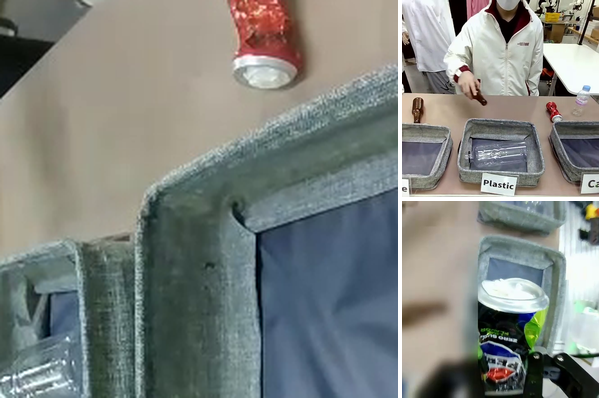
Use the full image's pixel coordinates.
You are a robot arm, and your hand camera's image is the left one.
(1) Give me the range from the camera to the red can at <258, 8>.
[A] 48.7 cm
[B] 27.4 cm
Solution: [A] 48.7 cm
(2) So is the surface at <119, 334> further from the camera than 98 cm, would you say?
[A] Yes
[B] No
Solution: [B] No
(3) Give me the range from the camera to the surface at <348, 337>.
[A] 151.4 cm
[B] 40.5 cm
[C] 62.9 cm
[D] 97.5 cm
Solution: [B] 40.5 cm
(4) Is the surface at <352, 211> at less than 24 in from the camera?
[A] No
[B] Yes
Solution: [B] Yes
